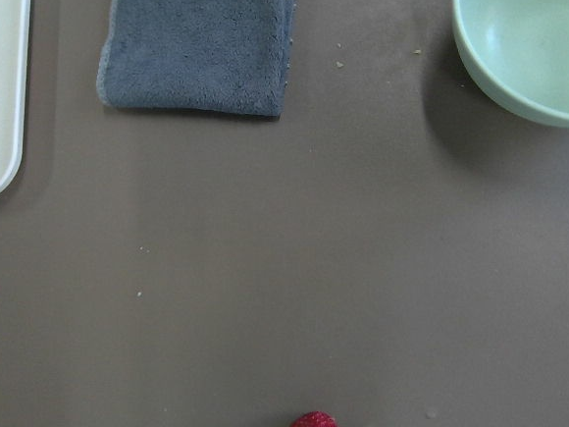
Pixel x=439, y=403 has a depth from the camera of ten inches.
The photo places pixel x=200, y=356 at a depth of eleven inches.
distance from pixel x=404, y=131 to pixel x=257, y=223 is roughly four inches
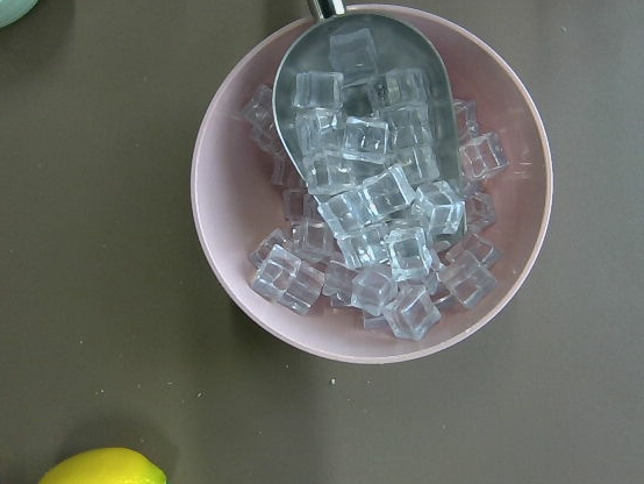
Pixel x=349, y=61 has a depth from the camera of twelve inches.
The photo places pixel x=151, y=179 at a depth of sixteen inches.
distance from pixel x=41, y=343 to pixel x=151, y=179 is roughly six inches
